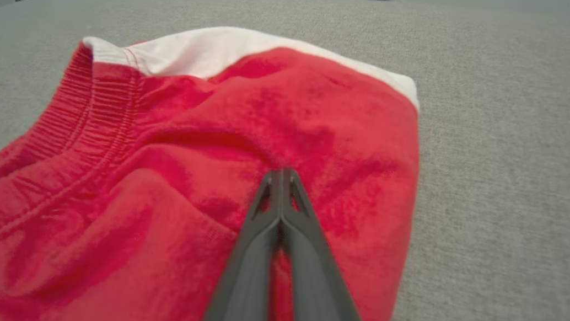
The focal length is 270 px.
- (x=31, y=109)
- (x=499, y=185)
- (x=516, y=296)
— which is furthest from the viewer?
(x=31, y=109)

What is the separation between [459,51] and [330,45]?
9.0cm

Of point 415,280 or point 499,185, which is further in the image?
point 499,185

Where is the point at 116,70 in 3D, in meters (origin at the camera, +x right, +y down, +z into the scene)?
(-0.078, -0.042, 0.119)

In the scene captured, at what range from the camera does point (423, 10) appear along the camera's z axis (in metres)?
0.245

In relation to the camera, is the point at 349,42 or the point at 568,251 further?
the point at 349,42

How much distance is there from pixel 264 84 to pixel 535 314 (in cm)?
13.4

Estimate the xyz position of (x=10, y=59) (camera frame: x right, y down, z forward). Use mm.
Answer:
(-257, -94, 229)

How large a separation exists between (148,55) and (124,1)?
9.77 inches

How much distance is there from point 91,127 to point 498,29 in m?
0.291

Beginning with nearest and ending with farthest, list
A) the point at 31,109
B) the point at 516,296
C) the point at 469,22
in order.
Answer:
the point at 516,296 → the point at 31,109 → the point at 469,22

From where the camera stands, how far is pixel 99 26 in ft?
0.836

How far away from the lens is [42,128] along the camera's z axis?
11.5 cm

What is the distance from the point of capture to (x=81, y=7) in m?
0.296

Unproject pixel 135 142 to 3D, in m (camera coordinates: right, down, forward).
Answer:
(-0.068, -0.008, 0.120)

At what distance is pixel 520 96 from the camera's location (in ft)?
0.535

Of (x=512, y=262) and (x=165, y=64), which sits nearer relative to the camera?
(x=512, y=262)

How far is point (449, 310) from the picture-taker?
9.9 cm

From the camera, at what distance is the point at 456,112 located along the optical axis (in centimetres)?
15.5

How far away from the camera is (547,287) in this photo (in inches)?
4.02

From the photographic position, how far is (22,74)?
20.9 centimetres

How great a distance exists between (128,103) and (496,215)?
0.562 feet

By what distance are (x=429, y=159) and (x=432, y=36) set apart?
0.416 ft
